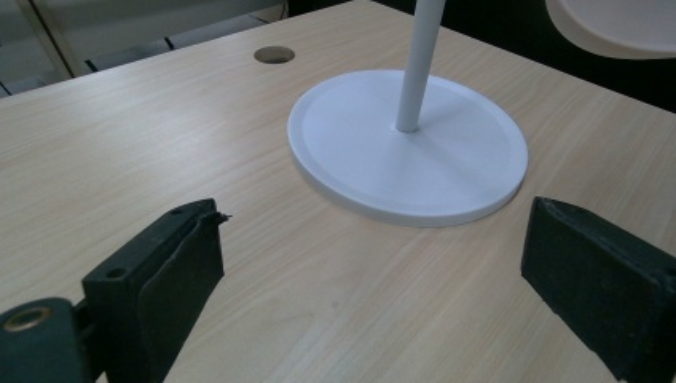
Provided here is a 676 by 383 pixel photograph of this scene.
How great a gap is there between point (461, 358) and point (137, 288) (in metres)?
0.173

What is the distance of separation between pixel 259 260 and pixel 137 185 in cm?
11.7

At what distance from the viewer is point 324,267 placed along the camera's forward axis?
0.215 m

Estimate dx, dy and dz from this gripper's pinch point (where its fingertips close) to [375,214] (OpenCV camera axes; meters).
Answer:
(0.016, 0.010, 0.127)

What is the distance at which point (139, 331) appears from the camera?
0.061 metres

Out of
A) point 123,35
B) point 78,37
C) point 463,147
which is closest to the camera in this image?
point 463,147

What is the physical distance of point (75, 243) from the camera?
0.218m

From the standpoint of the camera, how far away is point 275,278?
20.8 centimetres

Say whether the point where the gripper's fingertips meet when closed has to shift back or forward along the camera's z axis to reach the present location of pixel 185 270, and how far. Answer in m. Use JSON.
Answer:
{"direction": "back", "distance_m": 0.037}

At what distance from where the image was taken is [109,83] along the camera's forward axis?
1.149 feet

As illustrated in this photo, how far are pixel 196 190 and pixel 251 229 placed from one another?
57 millimetres

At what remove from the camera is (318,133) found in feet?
0.960

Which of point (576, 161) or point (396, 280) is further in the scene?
point (576, 161)

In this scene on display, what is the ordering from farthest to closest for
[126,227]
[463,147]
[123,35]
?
[123,35] → [463,147] → [126,227]

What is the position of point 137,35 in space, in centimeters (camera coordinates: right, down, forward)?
(-74.4, -58.1, 128.3)

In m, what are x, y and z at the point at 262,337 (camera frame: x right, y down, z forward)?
(-0.040, 0.078, 0.184)

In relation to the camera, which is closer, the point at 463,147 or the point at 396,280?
the point at 396,280

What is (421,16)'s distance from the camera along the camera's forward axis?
23.4 cm

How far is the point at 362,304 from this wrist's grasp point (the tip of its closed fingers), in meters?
0.105

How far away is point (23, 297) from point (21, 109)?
0.213m

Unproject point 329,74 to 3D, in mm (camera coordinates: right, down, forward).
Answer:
(-8, -131, 387)

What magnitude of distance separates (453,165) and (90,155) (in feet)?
0.956

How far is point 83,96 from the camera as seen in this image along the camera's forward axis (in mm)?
333

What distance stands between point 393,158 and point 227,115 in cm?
16.1

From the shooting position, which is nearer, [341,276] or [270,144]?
[341,276]

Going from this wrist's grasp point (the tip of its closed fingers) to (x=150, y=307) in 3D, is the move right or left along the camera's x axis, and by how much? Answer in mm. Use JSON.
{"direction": "left", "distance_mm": 45}

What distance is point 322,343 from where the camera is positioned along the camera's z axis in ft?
0.601
